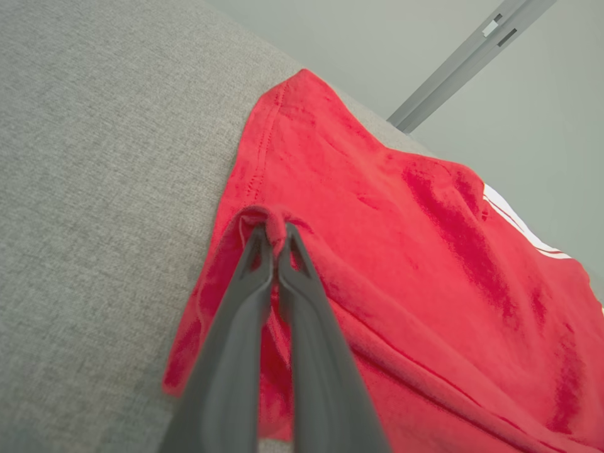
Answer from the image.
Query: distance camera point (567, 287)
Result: Around 31.4 cm.
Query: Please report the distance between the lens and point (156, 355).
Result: Around 10.1 cm.
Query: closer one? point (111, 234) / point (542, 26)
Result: Point (111, 234).
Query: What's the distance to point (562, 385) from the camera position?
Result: Around 21.9 cm.
